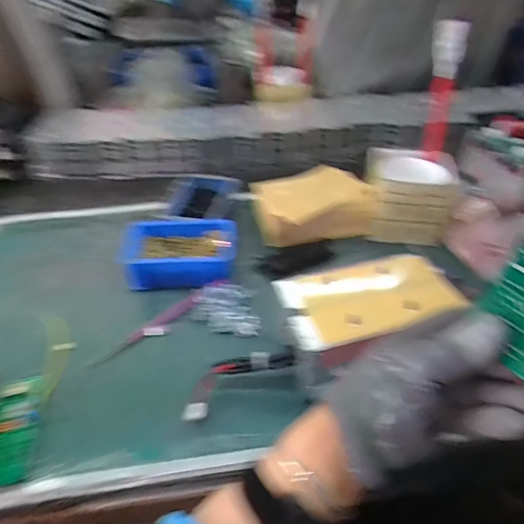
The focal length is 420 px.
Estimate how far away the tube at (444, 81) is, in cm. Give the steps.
Endpoints: (456, 19), (427, 158)
Physical span: about 20.5 cm
Span in the image = sqrt((456 - 427)^2 + (158 - 19)^2) = 142 px
Distance from the camera = focal length * physical span / span in the image = 420 * 20.5 / 142 = 60.6 cm
